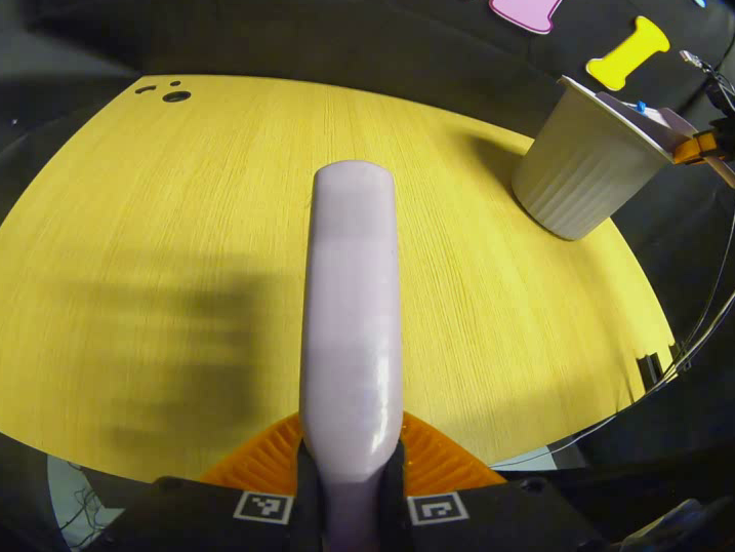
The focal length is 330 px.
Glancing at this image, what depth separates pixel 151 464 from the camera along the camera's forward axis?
0.554 feet

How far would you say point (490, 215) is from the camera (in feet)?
1.45

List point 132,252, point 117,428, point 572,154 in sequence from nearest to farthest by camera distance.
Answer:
1. point 117,428
2. point 132,252
3. point 572,154

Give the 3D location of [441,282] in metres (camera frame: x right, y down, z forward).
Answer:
(0.080, 0.008, 0.349)

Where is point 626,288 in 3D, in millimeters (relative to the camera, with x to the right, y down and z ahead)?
(481, 32, 467)

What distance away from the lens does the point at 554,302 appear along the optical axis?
0.38 meters

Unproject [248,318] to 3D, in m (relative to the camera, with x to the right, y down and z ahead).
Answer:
(-0.101, 0.042, 0.266)

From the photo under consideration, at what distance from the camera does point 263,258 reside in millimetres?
303

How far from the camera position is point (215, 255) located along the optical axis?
29.0cm

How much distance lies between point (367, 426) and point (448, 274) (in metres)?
0.28

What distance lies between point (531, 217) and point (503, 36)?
1.318 ft

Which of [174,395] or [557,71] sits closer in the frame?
[174,395]

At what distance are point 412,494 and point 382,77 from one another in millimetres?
691

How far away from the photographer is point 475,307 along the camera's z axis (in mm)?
342

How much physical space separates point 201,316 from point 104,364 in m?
0.10

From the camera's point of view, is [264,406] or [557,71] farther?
[557,71]

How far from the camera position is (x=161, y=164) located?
33.7 centimetres

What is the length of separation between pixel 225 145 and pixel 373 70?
1.153ft

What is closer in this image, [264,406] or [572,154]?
[264,406]

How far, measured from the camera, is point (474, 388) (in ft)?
0.94

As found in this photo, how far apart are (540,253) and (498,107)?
1.337 feet

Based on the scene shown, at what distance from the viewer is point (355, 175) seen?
13.6 cm

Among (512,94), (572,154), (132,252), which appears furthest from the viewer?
(512,94)
